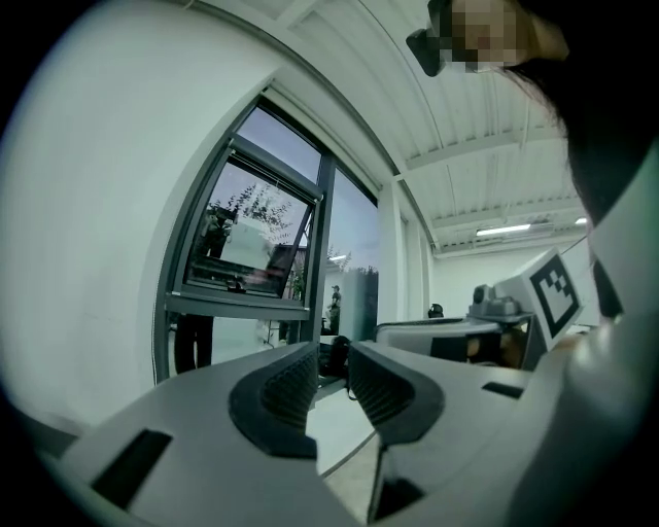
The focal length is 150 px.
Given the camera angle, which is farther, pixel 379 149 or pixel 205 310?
pixel 379 149

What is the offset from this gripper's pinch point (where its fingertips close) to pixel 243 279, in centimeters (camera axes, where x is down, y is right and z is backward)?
(3.8, -48.7, -64.5)

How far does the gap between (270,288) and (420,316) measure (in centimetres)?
250.4

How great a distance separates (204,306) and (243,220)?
0.49m

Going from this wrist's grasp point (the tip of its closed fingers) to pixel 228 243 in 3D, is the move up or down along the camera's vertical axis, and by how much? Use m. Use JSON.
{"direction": "up", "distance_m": 0.151}

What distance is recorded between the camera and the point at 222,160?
636mm

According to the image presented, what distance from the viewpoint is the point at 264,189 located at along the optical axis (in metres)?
0.89

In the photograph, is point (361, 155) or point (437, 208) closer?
point (361, 155)

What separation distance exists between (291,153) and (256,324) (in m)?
1.36

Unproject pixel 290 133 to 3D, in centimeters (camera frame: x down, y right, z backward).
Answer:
(-120.7, -40.0, -117.6)

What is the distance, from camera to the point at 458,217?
2721 mm

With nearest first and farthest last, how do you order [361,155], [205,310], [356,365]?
1. [356,365]
2. [205,310]
3. [361,155]

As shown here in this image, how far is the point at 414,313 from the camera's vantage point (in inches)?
95.62

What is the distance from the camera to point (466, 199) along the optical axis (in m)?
2.24

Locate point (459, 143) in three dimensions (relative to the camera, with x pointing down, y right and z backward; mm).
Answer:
(-1487, 1572, -1325)

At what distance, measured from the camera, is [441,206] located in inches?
102.33

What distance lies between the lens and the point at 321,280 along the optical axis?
3.457ft

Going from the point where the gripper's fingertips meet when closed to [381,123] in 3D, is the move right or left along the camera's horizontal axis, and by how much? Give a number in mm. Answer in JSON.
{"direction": "right", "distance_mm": 517}

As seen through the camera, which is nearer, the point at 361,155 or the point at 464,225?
the point at 361,155

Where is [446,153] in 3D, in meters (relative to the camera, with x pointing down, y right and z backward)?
(-1.356, 1.403, -1.447)

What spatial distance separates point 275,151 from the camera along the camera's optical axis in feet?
3.41

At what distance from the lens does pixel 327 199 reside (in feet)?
3.95

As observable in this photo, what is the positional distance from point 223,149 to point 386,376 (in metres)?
1.08

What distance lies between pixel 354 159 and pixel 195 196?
1.67 meters

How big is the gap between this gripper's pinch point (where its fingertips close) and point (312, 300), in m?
0.94

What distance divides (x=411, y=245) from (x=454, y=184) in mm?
1313

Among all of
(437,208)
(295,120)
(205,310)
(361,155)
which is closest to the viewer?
(205,310)
